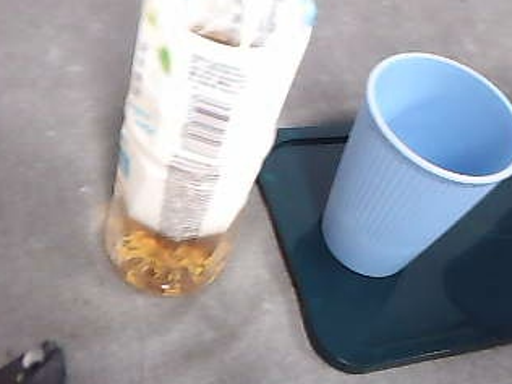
Query: Is the blue cup at x=438, y=133 small enough across to fit a 5 in opening? Yes or no?
Result: Yes.
Query: What's the end-to-end length of the blue cup at x=438, y=133? [inches] Number only.
Result: 4.6
Query: In this picture, how far from the camera is the tray? [inches] Number only.
Result: 17.4
